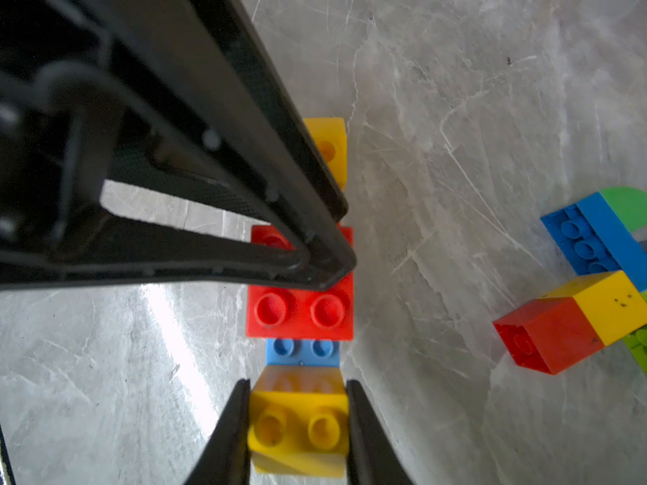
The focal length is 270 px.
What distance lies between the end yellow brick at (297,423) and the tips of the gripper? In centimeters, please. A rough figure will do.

Roughly 2 centimetres

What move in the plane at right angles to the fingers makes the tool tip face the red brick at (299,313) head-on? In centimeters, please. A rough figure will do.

Left: 0 centimetres / up: 3 centimetres

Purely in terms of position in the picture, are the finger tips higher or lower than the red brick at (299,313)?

Lower

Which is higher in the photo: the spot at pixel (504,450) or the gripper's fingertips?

The gripper's fingertips

